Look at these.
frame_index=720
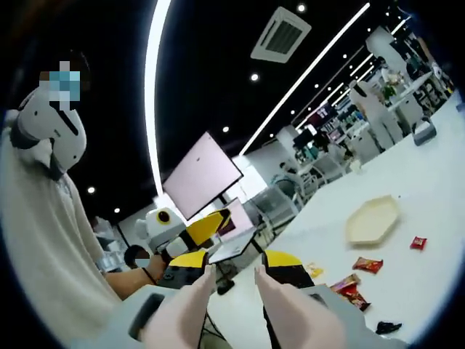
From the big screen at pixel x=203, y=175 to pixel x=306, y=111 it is 5.99 metres.
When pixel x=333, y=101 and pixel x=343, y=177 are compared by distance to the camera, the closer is pixel x=343, y=177.
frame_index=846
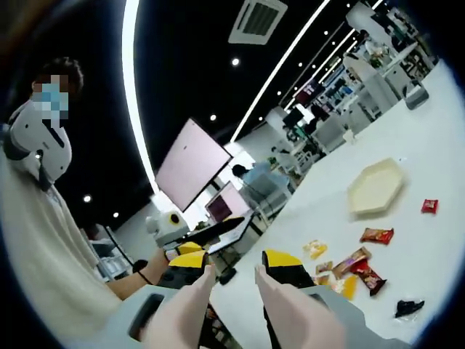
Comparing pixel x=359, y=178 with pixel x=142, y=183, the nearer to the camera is pixel x=359, y=178.
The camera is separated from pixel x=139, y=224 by 3.90 metres.
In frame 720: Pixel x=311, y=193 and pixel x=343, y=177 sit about 1.75 metres from each other.
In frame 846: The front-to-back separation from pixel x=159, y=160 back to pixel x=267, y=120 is 2.22 metres.
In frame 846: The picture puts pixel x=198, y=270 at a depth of 0.07 metres.
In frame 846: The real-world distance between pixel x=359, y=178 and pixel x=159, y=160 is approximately 4.03 metres.
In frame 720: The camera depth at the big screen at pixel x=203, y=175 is 0.96 metres.
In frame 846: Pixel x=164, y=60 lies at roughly 1.56 metres from the camera.
